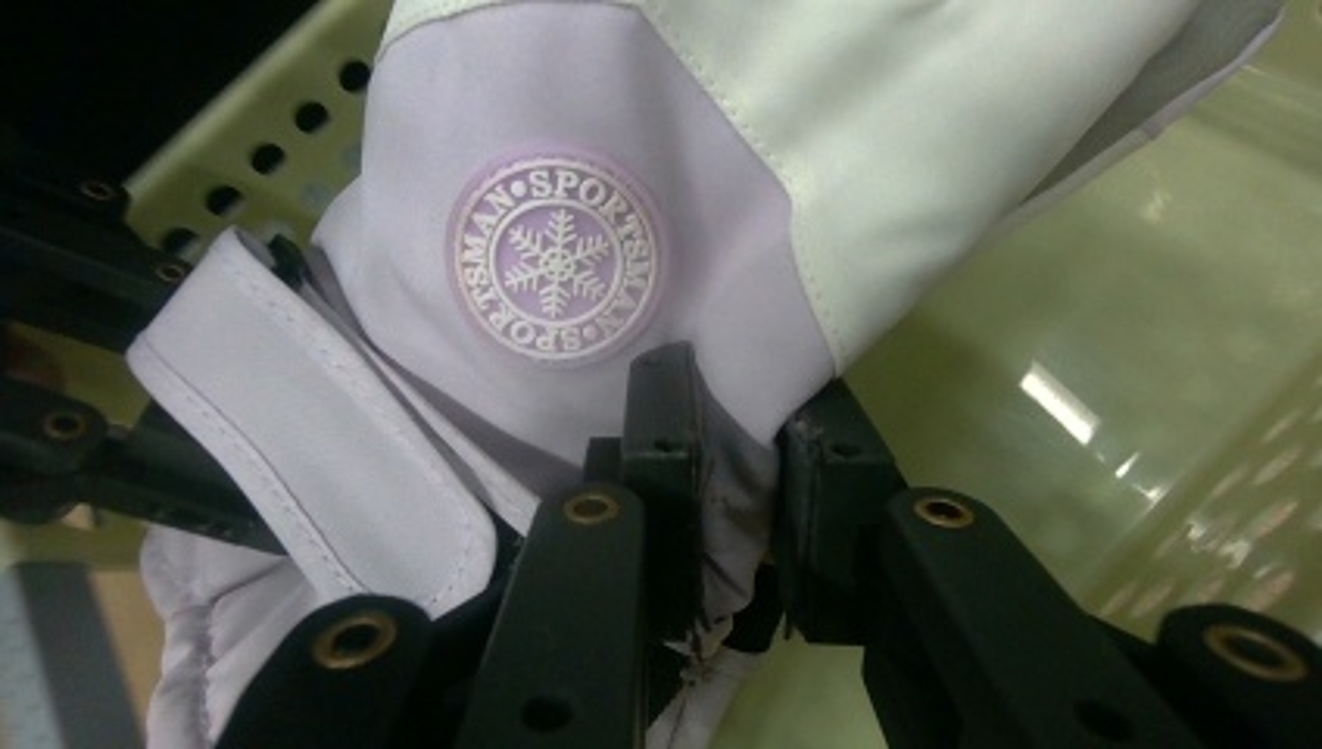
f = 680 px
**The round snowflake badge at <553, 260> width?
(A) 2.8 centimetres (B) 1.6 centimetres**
(A)

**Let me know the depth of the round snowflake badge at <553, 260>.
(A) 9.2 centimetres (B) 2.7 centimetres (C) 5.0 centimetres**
(A)

